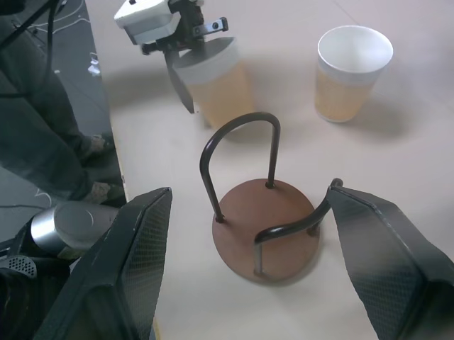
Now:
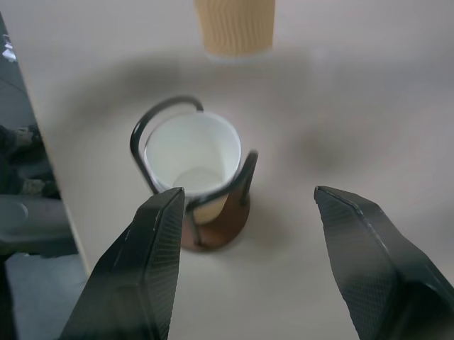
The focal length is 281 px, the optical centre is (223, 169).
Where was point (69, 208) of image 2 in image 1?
hidden
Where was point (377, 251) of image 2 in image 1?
on the gripper
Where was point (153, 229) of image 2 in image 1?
on the gripper
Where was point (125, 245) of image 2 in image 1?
on the gripper
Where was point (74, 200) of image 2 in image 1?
hidden
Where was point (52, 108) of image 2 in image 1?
[124, 123]
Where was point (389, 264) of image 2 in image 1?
on the gripper
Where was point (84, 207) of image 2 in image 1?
hidden
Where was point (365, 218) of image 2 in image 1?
on the gripper
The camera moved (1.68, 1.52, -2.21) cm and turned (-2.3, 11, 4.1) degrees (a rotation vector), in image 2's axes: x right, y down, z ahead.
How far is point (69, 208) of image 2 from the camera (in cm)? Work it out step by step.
In image 1: hidden, so can't triangulate
Estimated depth ~ 30.2 cm
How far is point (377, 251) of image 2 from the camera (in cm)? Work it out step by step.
In image 1: it moves with the camera, so can't triangulate
Estimated depth ~ 6.5 cm
